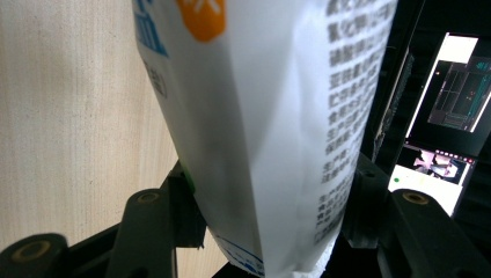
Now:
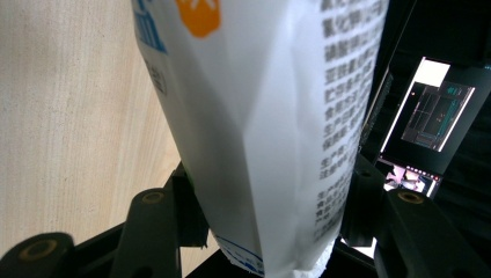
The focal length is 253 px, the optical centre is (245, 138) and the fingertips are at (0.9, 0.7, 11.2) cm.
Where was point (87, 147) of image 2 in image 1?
[108, 149]
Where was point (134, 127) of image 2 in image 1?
[153, 127]
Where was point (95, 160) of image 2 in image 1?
[117, 162]
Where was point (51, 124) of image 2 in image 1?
[72, 128]
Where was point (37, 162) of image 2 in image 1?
[62, 167]
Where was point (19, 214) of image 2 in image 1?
[50, 219]
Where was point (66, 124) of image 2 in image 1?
[86, 127]
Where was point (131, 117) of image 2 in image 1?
[148, 117]
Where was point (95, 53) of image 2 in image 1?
[108, 55]
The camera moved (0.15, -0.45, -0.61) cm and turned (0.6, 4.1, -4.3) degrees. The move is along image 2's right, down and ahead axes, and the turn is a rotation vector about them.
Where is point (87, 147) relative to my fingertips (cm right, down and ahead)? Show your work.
Match in image 1: (108, 149)
Lens distortion: small
With the camera's turn undone = (108, 149) rotated by (-0.6, -4.1, 4.3) degrees = (83, 141)
Parallax in y = 141 − 147 = -6 px, too small to triangulate
Estimated depth ≈ 18.6 cm
Right of the camera = (x − centre x) × depth / focal length = (87 − 245) × 18.6 / 253 = -11.6 cm
Down from the camera = (y − centre y) × depth / focal length = (147 − 138) × 18.6 / 253 = 0.7 cm
Offset = (right, down, depth) − fingertips = (-11.6, 0.7, 18.6) − (0.9, 0.7, 11.2) = (-12.5, 0.0, 7.4) cm
Would closing now pinch that exact spot? no
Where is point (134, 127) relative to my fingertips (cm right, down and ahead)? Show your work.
Match in image 1: (153, 127)
Lens distortion: small
With the camera's turn undone = (153, 127) rotated by (-0.6, -4.1, 4.3) degrees = (133, 122)
Parallax in y = 122 − 127 = -5 px, too small to triangulate
Estimated depth ≈ 21.5 cm
Right of the camera = (x − centre x) × depth / focal length = (134 − 245) × 21.5 / 253 = -9.4 cm
Down from the camera = (y − centre y) × depth / focal length = (127 − 138) × 21.5 / 253 = -0.9 cm
Offset = (right, down, depth) − fingertips = (-9.4, -0.9, 21.5) − (0.9, 0.7, 11.2) = (-10.3, -1.6, 10.3) cm
Would closing now pinch that exact spot? no
